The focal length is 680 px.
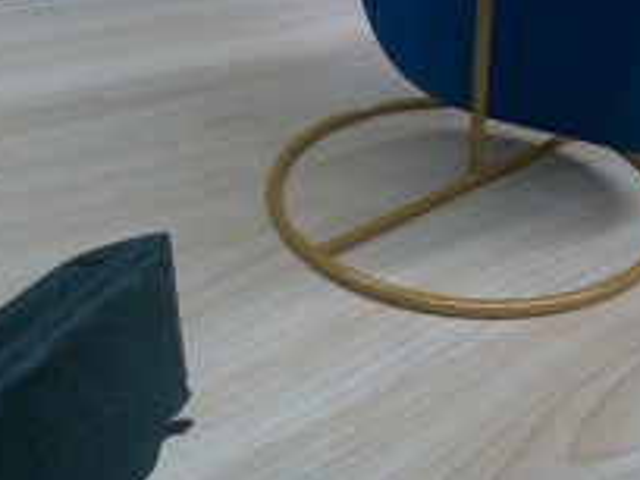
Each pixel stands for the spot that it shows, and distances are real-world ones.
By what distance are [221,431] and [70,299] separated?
0.110 metres

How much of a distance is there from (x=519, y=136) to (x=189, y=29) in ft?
0.757

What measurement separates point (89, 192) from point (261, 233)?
0.247ft

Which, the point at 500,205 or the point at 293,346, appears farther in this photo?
the point at 500,205

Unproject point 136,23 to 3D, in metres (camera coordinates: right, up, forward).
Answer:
(-0.111, 0.135, 0.451)

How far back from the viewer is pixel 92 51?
41.0 cm

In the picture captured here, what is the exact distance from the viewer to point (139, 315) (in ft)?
0.278

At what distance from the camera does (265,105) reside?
1.119 ft

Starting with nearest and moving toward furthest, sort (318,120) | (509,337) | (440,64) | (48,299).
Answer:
(48,299) < (509,337) < (440,64) < (318,120)

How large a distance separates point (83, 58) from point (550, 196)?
27.2 centimetres

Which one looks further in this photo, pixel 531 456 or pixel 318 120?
pixel 318 120

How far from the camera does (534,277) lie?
21.9 cm

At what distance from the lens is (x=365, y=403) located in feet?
0.596

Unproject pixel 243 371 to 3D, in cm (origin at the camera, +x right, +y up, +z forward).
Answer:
(-2.0, -3.6, 19.5)

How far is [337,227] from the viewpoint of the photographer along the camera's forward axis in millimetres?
250

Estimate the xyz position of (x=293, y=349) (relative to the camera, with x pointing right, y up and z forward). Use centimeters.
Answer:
(-0.7, -3.2, 20.1)

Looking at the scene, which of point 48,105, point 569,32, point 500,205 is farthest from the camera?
point 48,105

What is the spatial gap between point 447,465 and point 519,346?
47 mm

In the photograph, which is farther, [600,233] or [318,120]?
[318,120]

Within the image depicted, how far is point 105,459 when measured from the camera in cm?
7.9

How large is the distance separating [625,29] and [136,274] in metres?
0.200

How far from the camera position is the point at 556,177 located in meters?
0.271

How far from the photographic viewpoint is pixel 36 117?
1.111 ft
